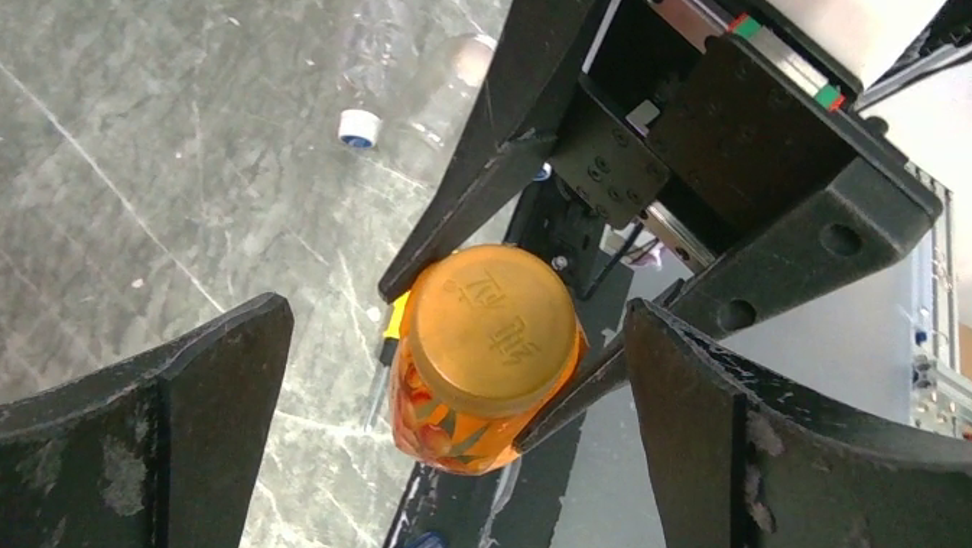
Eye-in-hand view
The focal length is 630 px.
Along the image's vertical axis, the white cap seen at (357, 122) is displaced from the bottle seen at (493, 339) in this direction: up.
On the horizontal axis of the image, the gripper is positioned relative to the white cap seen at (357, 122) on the right.
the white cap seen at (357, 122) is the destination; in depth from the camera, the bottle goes farther
